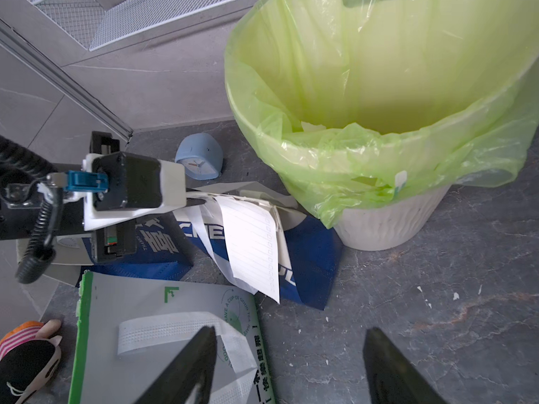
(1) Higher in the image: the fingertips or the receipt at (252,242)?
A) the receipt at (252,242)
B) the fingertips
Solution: A)
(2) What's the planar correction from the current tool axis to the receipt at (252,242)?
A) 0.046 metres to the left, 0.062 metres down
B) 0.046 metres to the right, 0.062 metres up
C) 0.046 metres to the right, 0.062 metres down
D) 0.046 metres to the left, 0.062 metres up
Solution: A)
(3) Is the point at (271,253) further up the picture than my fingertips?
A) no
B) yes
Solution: B)
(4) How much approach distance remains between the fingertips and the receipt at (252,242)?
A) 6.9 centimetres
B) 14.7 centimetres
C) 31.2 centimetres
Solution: B)
